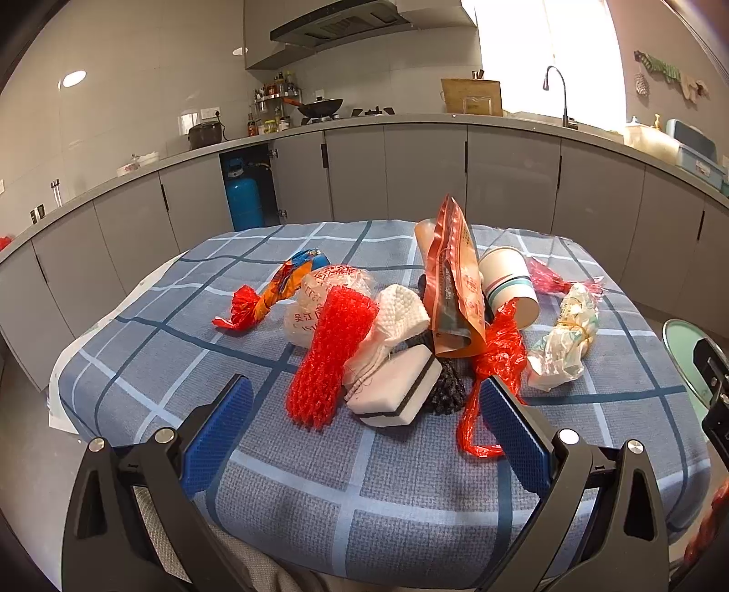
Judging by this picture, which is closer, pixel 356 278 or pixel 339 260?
pixel 356 278

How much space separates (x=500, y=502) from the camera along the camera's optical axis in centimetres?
14.1

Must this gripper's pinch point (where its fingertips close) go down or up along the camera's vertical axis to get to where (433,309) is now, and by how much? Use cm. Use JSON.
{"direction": "up", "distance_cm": 2.6}

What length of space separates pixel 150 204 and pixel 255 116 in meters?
1.37

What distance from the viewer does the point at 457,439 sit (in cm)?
19.1

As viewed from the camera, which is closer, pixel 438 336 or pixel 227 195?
pixel 438 336

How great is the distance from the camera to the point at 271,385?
25.3 cm

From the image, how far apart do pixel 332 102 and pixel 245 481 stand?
2.03 metres

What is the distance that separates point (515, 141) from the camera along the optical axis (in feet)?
3.11

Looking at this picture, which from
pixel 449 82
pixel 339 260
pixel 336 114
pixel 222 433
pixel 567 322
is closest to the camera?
pixel 222 433

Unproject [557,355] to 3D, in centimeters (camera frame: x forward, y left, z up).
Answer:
(19.3, -16.2, -4.7)

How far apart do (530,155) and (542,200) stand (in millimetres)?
209

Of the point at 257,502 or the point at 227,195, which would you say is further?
the point at 227,195

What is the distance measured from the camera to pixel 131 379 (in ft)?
0.80

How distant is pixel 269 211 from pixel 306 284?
1.99 m

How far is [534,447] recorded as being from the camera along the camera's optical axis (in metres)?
0.06

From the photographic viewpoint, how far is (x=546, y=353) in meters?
0.20

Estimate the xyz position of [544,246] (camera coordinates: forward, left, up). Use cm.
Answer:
(46.8, -35.5, 10.5)

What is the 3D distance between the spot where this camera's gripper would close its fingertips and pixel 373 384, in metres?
0.07

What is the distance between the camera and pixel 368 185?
147.6cm

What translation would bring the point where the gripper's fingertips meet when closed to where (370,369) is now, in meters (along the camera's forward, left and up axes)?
(0.081, -0.004, -0.019)

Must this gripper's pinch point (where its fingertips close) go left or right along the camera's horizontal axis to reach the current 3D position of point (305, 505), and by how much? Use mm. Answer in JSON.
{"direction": "left", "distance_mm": 41}

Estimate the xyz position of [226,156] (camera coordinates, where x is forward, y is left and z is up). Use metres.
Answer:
(1.549, 0.931, 0.958)

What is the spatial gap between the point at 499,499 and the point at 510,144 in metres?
1.28

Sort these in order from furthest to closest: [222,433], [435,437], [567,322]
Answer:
[567,322], [435,437], [222,433]

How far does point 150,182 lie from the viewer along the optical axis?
106.5 centimetres

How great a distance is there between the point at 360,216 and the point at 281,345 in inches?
56.01
